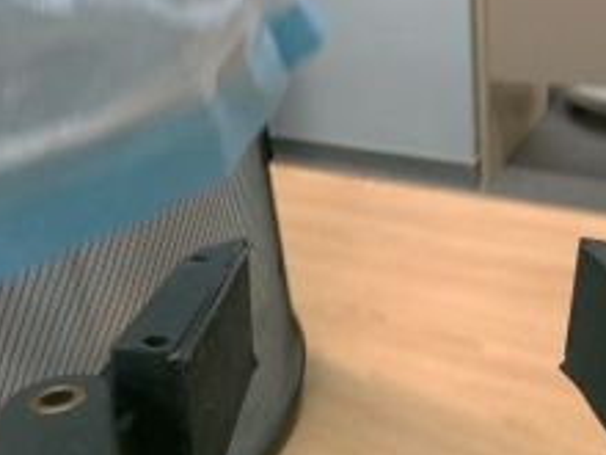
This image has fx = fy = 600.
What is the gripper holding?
The gripper isn't holding anything; its jaws are open and apart.
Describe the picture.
Open black gripper jaws are seen above a light wood floor, beside a dark mesh bin with a clear, blue-edged plastic liner, with a pale panel in the background.
How far away from the viewer does the bin at (x=56, y=285) sit?
23.5 cm.
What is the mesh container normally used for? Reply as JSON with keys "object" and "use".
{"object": "mesh bin", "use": "holding trash"}
